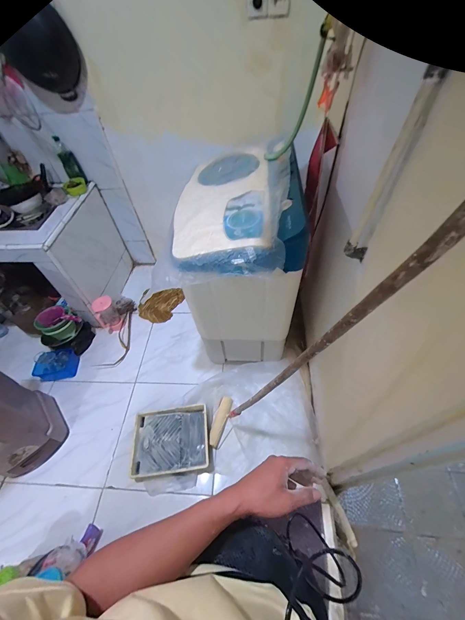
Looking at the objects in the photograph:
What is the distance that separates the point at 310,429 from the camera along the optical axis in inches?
48.83

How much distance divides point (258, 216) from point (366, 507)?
134.4 cm

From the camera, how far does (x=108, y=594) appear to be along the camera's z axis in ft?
1.00

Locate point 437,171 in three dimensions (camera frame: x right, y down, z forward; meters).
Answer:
(0.418, -0.282, 0.525)

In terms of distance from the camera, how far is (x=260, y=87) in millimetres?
1288

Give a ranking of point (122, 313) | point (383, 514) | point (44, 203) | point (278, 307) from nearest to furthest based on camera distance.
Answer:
point (278, 307) < point (383, 514) < point (44, 203) < point (122, 313)

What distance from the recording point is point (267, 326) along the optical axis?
3.810 feet

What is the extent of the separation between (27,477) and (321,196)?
6.120 feet

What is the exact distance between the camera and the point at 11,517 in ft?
3.70

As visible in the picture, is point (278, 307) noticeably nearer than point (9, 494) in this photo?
Yes

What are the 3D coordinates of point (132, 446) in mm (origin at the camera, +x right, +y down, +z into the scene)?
(-483, 659, 1243)

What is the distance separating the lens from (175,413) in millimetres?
1308

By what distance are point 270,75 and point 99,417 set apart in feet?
6.21

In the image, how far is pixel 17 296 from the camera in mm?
1613

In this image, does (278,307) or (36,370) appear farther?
(36,370)

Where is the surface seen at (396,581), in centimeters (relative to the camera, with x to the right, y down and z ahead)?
(64.7, 107.3, 101.9)

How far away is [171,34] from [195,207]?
2.322 ft

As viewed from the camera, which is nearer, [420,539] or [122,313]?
[420,539]

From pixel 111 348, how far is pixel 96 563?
57.84 inches

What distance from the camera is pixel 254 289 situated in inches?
37.10

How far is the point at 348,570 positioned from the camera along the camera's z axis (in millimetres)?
1037

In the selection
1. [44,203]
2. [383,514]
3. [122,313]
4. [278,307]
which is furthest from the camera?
[122,313]

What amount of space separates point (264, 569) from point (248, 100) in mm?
1727
